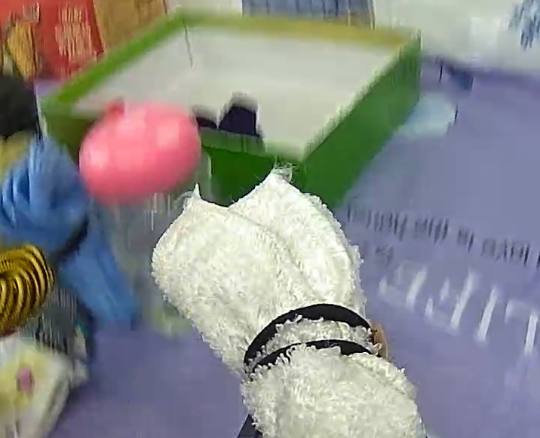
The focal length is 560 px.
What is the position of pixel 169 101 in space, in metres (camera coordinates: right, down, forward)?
(-0.108, -0.126, 0.585)

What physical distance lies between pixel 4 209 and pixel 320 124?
297 millimetres

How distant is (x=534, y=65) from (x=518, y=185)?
0.550 feet

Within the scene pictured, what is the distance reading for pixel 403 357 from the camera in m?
0.295

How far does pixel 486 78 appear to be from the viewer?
0.510 metres

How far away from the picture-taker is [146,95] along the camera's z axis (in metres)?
0.587

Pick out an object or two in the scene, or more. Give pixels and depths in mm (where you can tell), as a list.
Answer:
- pink lid (140,151): 269 mm
- blue cloth (42,200): 291 mm
- rolled white towel (276,268)
- red carton (50,4): 608 mm
- open green box (261,80): 584 mm

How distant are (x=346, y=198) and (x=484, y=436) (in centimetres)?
20.9

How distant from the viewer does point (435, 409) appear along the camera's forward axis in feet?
0.875

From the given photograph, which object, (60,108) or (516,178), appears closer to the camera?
(516,178)

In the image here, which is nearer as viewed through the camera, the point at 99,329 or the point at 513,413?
the point at 513,413

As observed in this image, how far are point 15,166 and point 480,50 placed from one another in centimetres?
42.8

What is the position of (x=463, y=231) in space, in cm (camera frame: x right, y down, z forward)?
(13.0, 0.6, 36.4)

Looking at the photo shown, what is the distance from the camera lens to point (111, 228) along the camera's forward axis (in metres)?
0.309

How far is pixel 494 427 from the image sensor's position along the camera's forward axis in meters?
0.253

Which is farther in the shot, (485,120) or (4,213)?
(485,120)

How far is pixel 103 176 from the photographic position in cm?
27.4

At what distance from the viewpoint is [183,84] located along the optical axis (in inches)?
24.05
